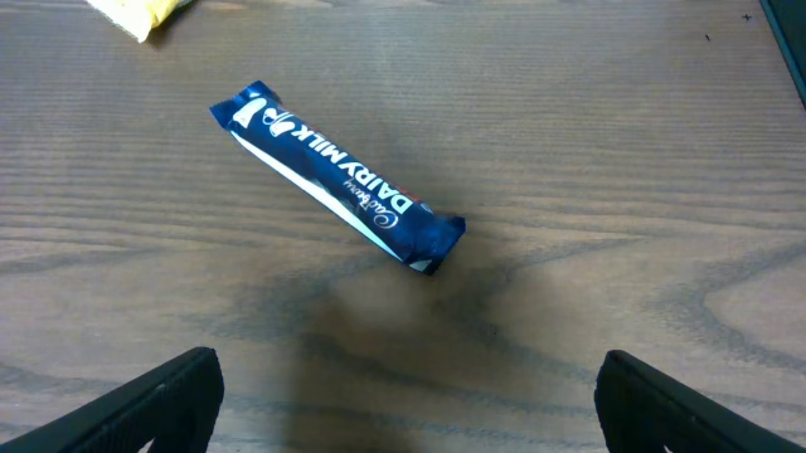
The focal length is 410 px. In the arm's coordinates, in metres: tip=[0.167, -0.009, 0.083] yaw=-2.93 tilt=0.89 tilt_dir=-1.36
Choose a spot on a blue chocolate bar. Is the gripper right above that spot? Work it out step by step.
Blue chocolate bar: pixel (418, 234)
Going straight down, the gripper lands at: (402, 393)
Offset right in the image ≈ 0.007 m
Offset up in the image ≈ 0.068 m
Image right, in the arm's axes = (cos(yaw), sin(yaw)) = (cos(-2.93), sin(-2.93)) = (-0.978, -0.210)
Image up, in the arm's axes = (-sin(yaw), cos(yaw)) = (0.210, -0.978)
Move = offset right × image right + offset up × image up = 0.007 × (-0.978, -0.210) + 0.068 × (0.210, -0.978) = (0.007, -0.068) m
Goal = tip + move = (0.167, -0.009) + (0.007, -0.068) = (0.174, -0.077) m
Length of the move = √(0.007² + (-0.068)²) = 0.068 m
Lined up (within 0.02 m)? 0.068 ≥ 0.02, so no
